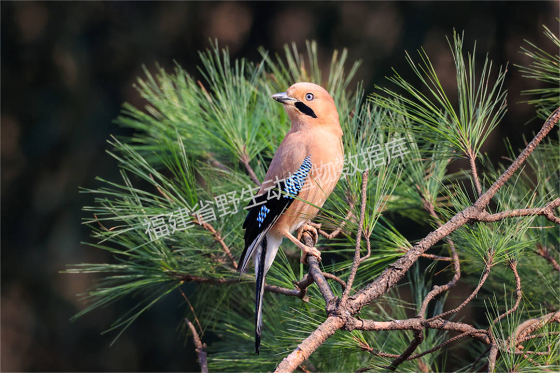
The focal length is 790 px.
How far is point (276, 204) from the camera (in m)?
0.911
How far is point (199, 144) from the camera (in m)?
1.031
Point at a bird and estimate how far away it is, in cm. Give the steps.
Location: (295, 183)
Edges: (255, 351), (322, 89)
Span in the image = √((322 − 255)² + (351 − 89)²) = 270 px
Actual span ≈ 31.5 cm
Distance from the camera = focal length × actual span / span in the image = 790 × 31.5 / 270 = 92.2 cm
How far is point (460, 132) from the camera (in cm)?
78.2
